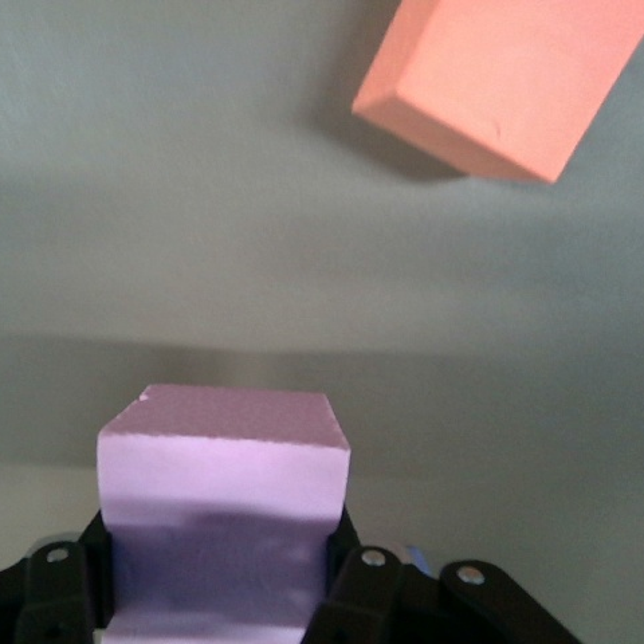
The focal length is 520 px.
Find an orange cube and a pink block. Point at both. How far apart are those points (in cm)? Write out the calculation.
Orange cube: at (505, 74), depth ≈ 15.0 cm
Pink block: at (223, 517), depth ≈ 12.2 cm
Difference in the image plane ≈ 14.2 cm
Depth difference = 15.0 - 12.2 = 2.8 cm
Straight-line distance = sqrt(difference in the image plane^2 + depth difference^2) = sqrt(14.2^2 + 2.8^2) = 14.5 cm
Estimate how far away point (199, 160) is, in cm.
21.3
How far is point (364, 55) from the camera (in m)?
0.20
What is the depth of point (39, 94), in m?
0.20
